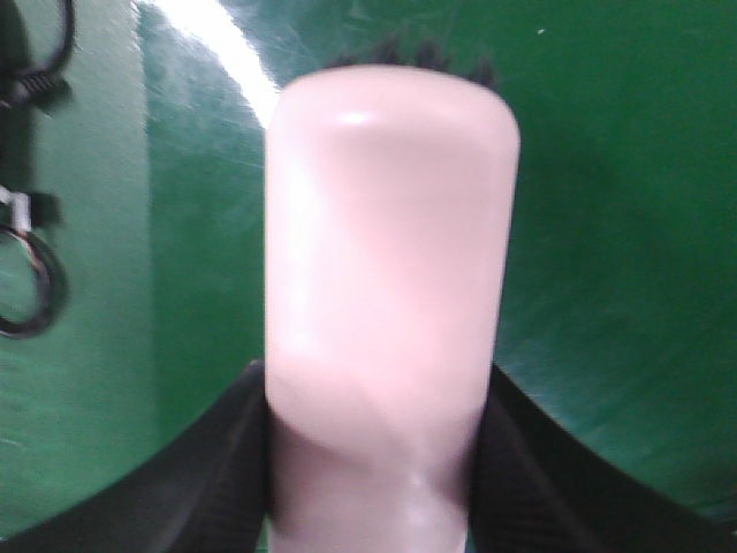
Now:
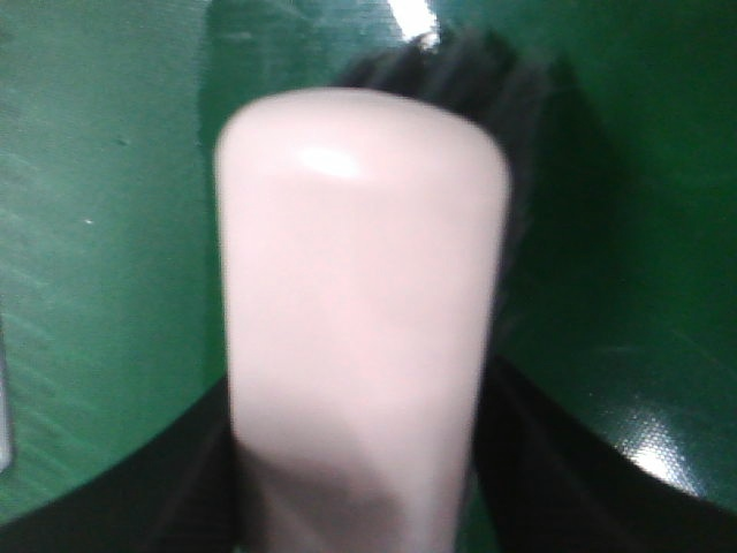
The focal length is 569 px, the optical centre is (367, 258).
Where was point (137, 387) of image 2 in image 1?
[91, 257]
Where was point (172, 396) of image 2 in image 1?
[121, 256]
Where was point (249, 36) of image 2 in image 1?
out of view
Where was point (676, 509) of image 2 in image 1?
on the gripper
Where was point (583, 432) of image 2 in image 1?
on the gripper
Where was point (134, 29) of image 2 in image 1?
out of view
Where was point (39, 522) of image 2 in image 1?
on the gripper
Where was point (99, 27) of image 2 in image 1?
out of view
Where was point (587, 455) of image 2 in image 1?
on the gripper
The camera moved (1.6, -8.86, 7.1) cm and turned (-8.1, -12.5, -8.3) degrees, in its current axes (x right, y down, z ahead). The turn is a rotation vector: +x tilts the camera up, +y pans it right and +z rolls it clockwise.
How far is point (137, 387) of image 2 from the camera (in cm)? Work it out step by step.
Same point in image 1: (91, 257)
Lens distortion: small
With the camera's turn undone = (91, 257) rotated by (8.1, 12.5, 8.3) degrees = (237, 150)
Shift in y = 150 - 387 = -237 px
Pixels from centre = 150 - 258 = -108 px
Depth = (focal length * move down - pixels from centre * move ahead) / shift = (569 * (-8.86) - (-108) * 7.1) / (-237) = (-5041.34 - (-766.8)) / (-237) = -4274.54 / (-237) = 18.0 cm
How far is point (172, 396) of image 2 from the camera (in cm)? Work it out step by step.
Same point in image 1: (121, 256)
Lens distortion: small
With the camera's turn undone = (121, 256) rotated by (8.1, 12.5, 8.3) degrees = (263, 153)
Shift in y = 153 - 396 = -243 px
Pixels from centre = 153 - 258 = -105 px
Depth = (focal length * move down - pixels from centre * move ahead) / shift = (569 * (-8.86) - (-105) * 7.1) / (-243) = (-5041.34 - (-745.5)) / (-243) = -4295.84 / (-243) = 17.7 cm
